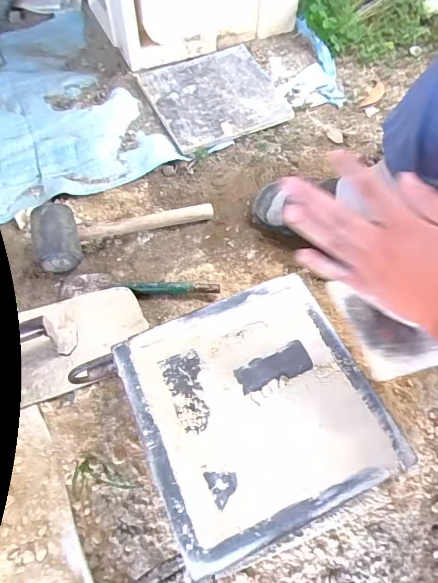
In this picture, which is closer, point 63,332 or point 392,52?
point 63,332

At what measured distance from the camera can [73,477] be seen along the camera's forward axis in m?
0.498

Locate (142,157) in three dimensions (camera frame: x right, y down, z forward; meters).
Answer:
(-0.142, -0.249, 0.775)

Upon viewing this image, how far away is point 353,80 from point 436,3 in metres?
0.436

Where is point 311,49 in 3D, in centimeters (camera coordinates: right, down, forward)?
(21.2, -55.7, 96.0)

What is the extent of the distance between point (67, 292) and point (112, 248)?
4.32 inches

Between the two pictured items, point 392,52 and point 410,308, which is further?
point 392,52

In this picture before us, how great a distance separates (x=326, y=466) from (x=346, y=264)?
0.199 metres

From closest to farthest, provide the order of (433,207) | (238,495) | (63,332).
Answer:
1. (433,207)
2. (238,495)
3. (63,332)

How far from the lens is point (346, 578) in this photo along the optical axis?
45.9 centimetres

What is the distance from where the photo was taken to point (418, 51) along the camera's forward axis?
1.019m

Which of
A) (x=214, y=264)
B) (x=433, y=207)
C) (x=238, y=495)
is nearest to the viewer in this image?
(x=433, y=207)

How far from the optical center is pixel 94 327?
0.596 meters

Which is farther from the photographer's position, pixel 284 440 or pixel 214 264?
pixel 214 264

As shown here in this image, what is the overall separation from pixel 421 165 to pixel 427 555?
1.562ft

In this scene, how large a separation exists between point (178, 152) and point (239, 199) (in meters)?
0.151

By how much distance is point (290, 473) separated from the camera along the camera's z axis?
1.326 ft

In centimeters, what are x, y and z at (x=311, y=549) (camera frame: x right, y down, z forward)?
(10.3, 29.0, 47.1)

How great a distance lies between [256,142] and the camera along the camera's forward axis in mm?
815

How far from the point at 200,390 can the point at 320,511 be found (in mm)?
161

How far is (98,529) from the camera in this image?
1.564 feet

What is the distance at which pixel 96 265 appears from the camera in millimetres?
681

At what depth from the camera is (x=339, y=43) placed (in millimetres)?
952
